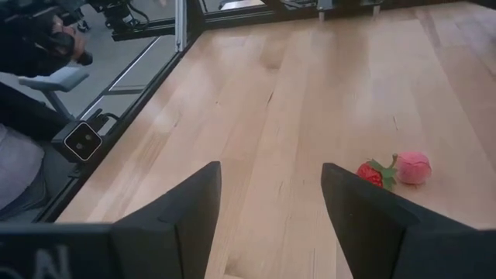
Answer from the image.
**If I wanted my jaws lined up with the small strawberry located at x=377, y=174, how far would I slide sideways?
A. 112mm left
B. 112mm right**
B

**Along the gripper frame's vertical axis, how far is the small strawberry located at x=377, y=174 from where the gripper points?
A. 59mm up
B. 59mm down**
B

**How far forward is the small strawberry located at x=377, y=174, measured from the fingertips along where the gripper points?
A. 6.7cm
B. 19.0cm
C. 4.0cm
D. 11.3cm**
D

